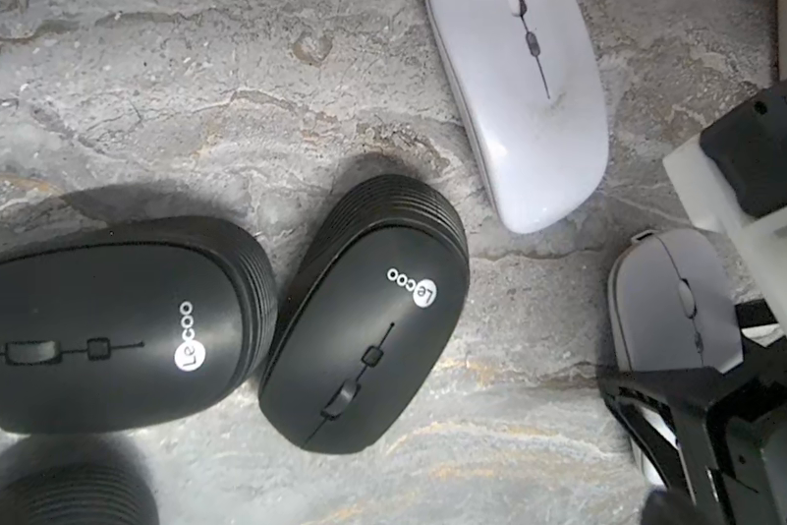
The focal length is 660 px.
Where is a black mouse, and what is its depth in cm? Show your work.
Pixel: (378, 286)
Opposite edges: (298, 444), (433, 190)
Size in the image = √((433 − 298)² + (444 − 190)²) = 288 px
True size ≈ 9.7 cm
Distance = focal length × true size / size in the image = 660 × 9.7 / 288 = 22.2 cm
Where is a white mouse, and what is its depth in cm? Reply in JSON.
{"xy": [503, 8], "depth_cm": 23.4}
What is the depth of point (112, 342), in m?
0.19
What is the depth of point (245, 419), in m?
0.24
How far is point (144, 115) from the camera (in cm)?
21.9
